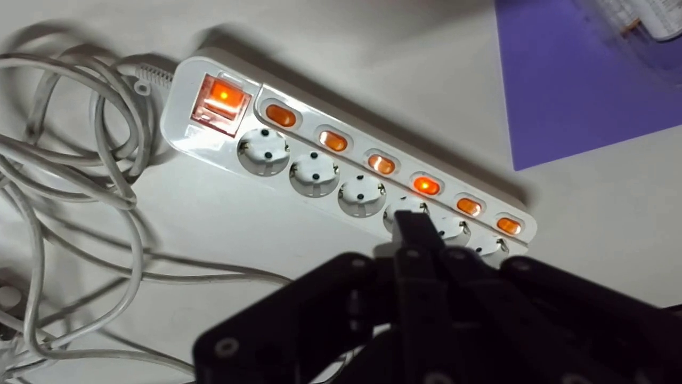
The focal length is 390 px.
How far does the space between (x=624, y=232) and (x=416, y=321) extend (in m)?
0.400

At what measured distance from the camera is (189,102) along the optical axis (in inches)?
10.61

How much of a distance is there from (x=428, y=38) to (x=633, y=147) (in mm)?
211

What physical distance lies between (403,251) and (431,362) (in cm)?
5.8

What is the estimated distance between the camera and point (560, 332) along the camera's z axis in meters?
0.085

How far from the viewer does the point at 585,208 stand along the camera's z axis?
1.220 feet

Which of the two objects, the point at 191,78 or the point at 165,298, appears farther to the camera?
the point at 165,298

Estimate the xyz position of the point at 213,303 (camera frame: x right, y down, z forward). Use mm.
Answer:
(-136, 114, 409)

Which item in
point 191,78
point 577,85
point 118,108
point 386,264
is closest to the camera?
point 386,264

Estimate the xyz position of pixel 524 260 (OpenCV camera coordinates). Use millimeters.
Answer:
(57, 21, 123)

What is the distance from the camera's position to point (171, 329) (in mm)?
425

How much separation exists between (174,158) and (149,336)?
223mm

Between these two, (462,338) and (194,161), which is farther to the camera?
(194,161)

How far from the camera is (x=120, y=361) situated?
17.54 inches

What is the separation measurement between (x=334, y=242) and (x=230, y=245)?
0.328 feet

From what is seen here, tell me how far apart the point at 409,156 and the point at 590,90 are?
0.158 meters

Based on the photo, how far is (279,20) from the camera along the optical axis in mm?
283

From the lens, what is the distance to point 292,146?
0.288 meters

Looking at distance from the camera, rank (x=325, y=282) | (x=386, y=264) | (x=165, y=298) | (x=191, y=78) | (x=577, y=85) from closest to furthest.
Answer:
(x=325, y=282) < (x=386, y=264) < (x=191, y=78) < (x=577, y=85) < (x=165, y=298)

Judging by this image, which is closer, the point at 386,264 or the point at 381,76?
the point at 386,264

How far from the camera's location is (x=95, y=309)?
0.409 metres

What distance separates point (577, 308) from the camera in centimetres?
10.5

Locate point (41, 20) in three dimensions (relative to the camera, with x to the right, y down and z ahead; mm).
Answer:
(-214, -123, 277)
